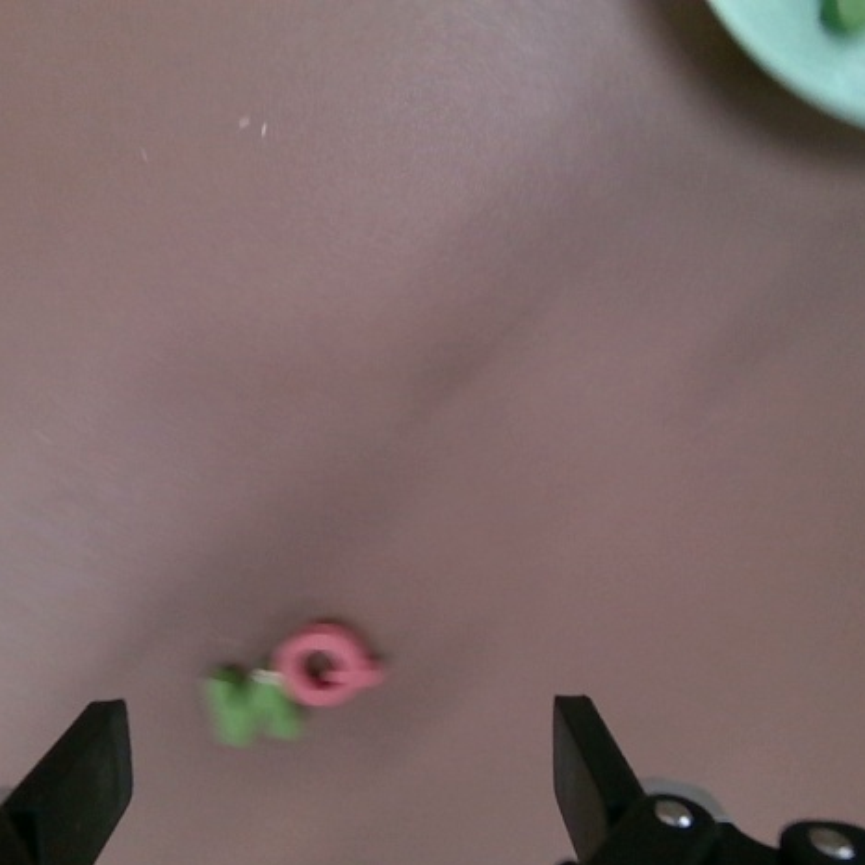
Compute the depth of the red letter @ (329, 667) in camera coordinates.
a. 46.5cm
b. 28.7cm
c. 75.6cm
b
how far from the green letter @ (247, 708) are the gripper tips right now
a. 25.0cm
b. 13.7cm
b
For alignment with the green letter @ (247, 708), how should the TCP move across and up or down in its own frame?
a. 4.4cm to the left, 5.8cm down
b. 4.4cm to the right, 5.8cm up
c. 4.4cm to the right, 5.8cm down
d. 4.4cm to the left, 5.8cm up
a
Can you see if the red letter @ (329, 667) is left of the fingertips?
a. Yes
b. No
a
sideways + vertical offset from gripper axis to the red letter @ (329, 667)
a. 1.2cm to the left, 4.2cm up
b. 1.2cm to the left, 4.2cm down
b
